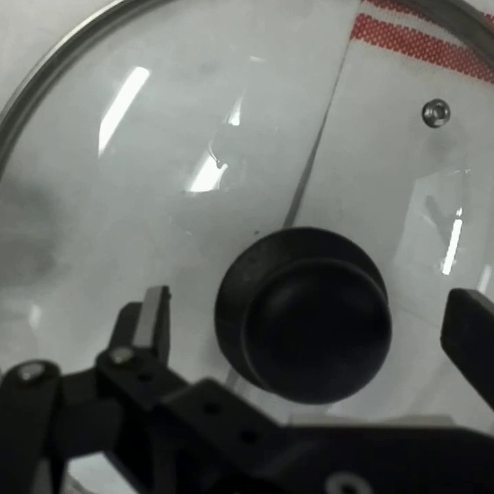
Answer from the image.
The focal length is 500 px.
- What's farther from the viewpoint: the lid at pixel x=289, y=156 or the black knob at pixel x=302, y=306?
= lid
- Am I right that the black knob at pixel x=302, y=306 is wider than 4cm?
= Yes
